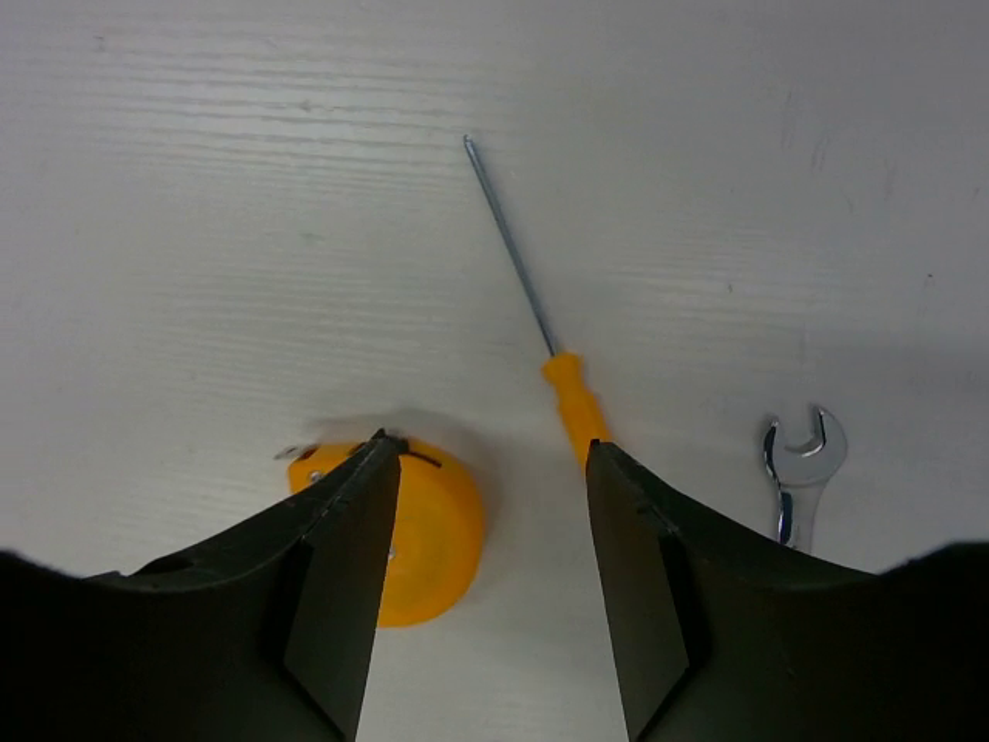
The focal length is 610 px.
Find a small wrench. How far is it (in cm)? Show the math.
Position in the image: (801, 470)
Edge pixels: (765, 462), (825, 485)
Span in the image = sqrt((825 - 765)^2 + (485 - 462)^2) = 64 px
Physical span: about 2.0 cm
Distance from the camera = focal length * physical span / span in the image = 610 * 2.0 / 64 = 19.1 cm
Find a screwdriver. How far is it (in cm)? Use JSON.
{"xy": [578, 408], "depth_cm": 18.3}
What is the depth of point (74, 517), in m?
0.213
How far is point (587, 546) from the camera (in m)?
0.199
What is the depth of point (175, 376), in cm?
20.0
